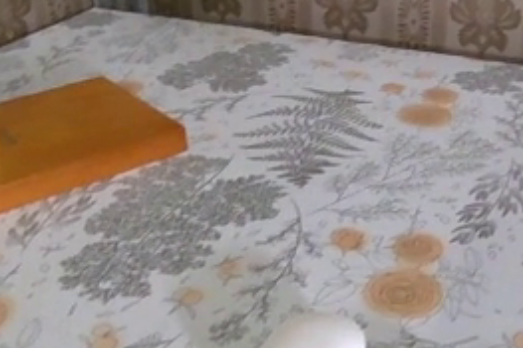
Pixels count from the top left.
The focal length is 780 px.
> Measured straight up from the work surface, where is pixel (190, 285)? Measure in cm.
Its height is 0.0 centimetres.
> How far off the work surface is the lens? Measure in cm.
The camera is at 23.7 centimetres.
